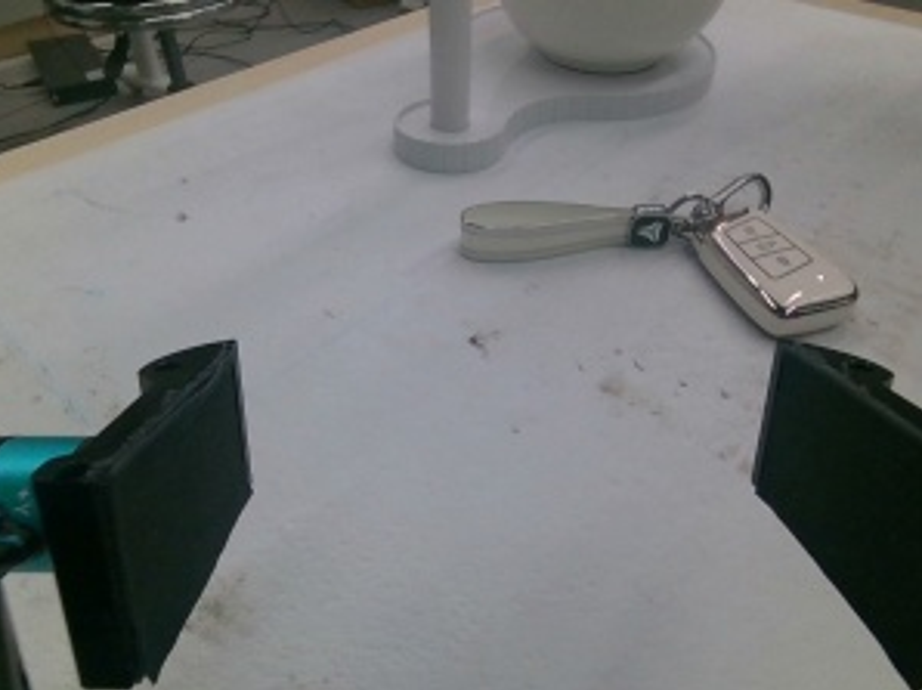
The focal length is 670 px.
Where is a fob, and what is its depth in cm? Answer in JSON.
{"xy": [796, 292], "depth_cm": 24.7}
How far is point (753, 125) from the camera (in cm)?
38.3
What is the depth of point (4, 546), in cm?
7.2
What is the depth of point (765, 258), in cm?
26.2
